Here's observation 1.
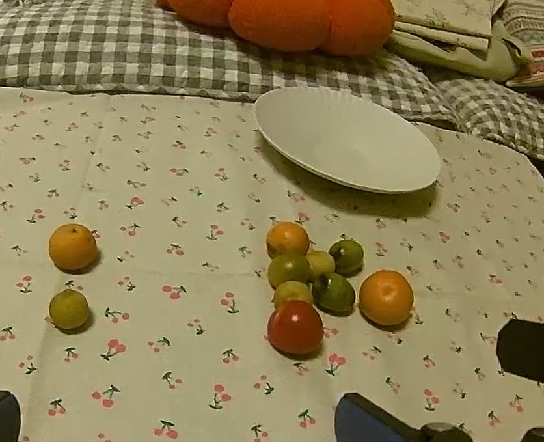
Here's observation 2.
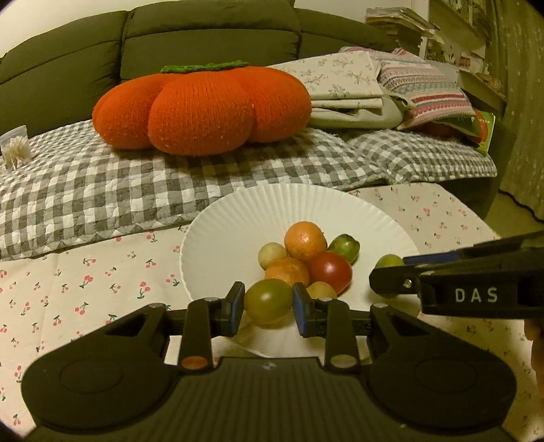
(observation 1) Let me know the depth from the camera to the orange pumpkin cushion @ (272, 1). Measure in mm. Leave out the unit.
561

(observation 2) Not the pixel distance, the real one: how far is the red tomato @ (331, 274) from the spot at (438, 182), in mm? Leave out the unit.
406

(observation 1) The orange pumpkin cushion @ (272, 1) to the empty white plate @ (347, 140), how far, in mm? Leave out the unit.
195

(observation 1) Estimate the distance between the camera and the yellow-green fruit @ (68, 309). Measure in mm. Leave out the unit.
287

